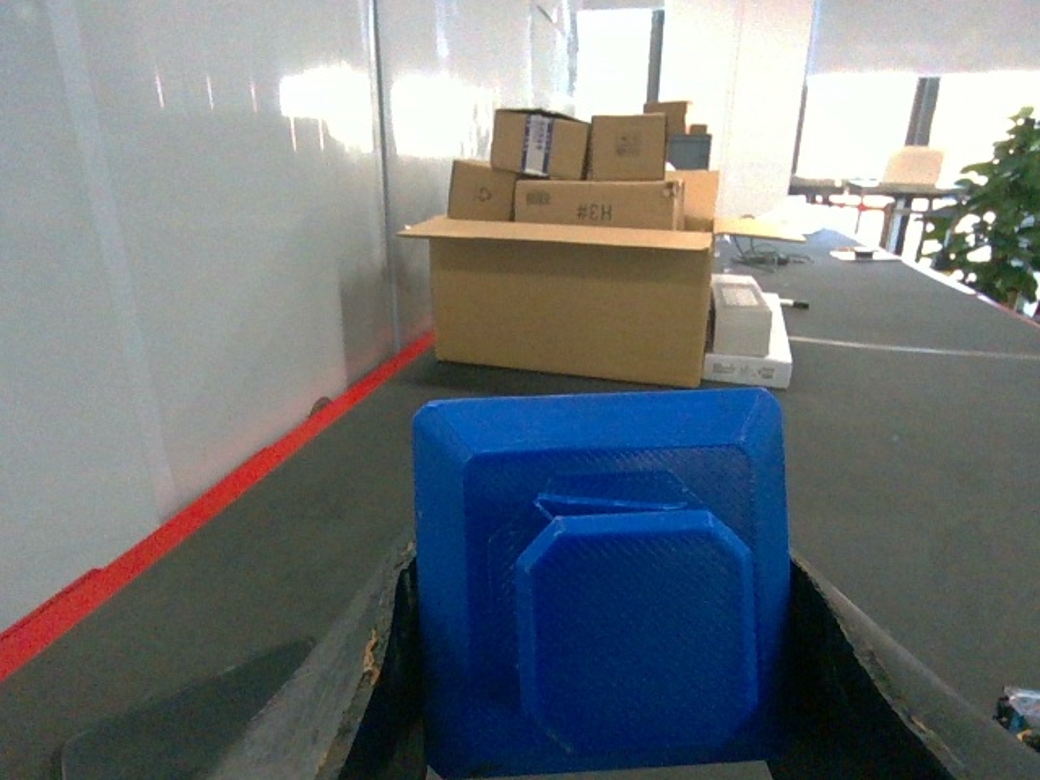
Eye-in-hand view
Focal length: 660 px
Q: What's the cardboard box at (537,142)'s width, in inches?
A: 3.9 inches or so.
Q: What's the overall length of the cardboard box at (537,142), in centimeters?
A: I make the cardboard box at (537,142) about 15.6 centimeters.
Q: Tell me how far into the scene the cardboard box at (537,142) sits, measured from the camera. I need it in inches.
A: Around 42.4 inches.
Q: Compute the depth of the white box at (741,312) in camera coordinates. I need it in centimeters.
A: It's about 108.5 centimeters away.
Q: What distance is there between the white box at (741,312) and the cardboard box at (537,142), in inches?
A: Around 17.3 inches, point to point.
